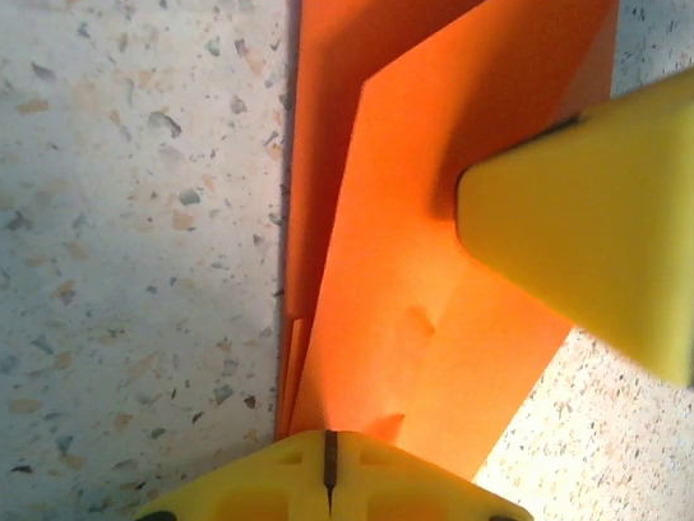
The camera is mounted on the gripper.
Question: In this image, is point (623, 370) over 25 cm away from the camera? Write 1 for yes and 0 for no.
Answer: 0

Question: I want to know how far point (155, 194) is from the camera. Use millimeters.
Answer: Looks like 68 mm.

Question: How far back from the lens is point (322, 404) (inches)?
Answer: Looks like 3.5 in.

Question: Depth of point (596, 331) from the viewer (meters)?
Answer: 0.069 m from the camera.

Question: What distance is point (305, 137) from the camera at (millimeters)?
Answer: About 80 mm.

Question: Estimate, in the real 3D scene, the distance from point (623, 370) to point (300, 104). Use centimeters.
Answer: About 15.4 cm, straight-line.

